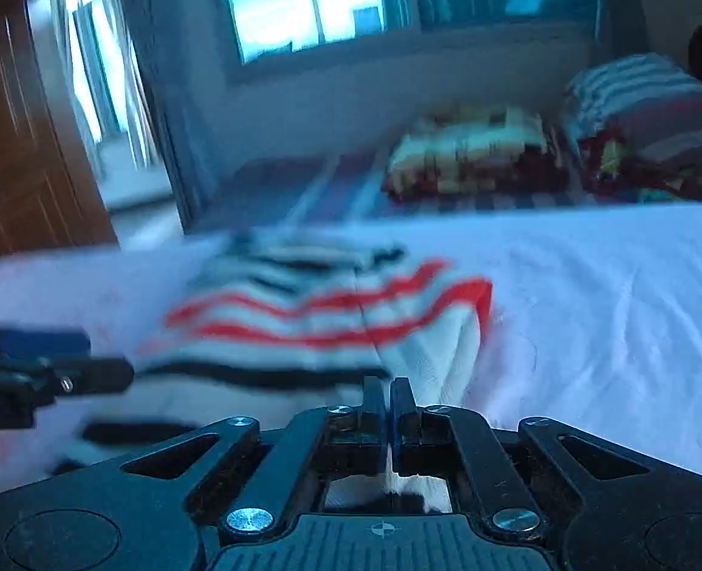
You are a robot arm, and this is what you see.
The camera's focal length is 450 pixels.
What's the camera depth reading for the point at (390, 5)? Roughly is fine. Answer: 5 feet
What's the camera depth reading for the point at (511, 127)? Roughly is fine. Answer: 4 feet
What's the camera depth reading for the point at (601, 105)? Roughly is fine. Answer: 4 feet
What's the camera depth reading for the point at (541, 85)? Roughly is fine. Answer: 5 feet
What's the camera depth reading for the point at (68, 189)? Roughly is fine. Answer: 7 feet
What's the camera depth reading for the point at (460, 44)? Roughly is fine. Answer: 5 feet
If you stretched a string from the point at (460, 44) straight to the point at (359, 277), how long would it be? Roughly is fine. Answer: 5 feet
